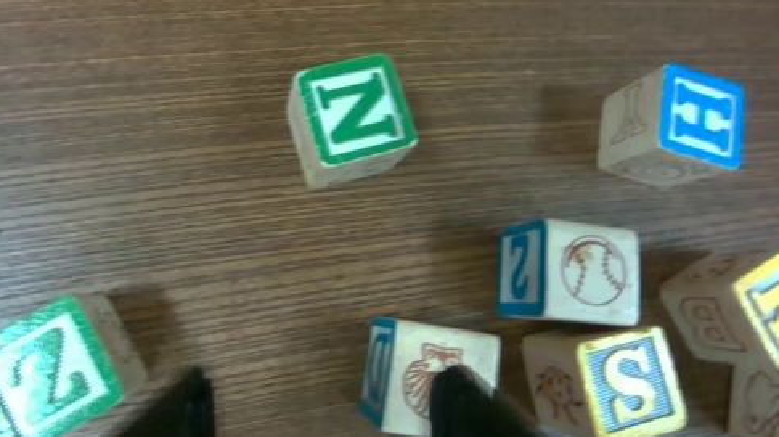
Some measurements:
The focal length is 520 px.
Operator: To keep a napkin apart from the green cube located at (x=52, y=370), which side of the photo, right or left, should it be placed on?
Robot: Right.
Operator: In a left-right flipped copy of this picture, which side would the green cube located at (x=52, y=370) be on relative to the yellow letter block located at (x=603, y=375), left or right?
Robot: Right.
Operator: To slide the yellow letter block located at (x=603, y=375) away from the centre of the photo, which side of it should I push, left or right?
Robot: Left.
